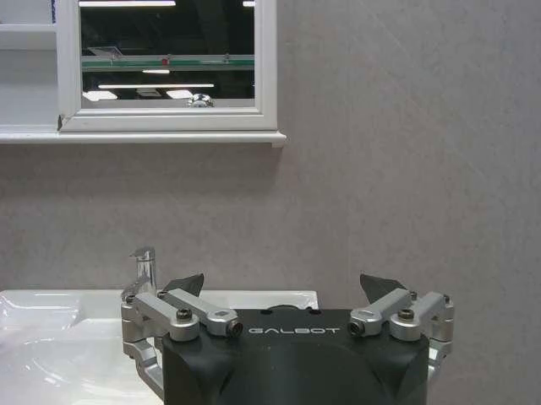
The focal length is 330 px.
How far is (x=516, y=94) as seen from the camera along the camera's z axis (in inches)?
32.43

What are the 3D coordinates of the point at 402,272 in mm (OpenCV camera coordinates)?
(351, 177, 849)

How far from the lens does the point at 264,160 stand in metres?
0.83

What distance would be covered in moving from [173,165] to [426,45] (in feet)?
2.30

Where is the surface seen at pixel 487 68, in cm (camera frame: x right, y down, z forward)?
(55.3, -34.2, 82.1)

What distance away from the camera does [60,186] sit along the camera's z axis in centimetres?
83.4

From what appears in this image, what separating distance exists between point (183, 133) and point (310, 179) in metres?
0.33

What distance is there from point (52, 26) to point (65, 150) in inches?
11.08

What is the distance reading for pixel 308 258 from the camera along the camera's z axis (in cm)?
84.6

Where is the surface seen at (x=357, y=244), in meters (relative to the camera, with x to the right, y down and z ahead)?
(0.231, 0.101, 0.845)

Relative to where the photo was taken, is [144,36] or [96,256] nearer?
[144,36]

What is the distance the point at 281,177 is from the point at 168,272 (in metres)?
0.38

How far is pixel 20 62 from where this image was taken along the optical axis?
2.703ft

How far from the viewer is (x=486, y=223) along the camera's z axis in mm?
840

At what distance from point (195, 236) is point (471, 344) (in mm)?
772

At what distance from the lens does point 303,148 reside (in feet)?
2.73

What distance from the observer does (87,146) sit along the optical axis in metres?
0.83

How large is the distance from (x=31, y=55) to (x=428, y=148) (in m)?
1.03

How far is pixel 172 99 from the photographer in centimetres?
75.2

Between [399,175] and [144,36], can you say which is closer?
[144,36]

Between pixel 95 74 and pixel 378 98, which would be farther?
pixel 378 98
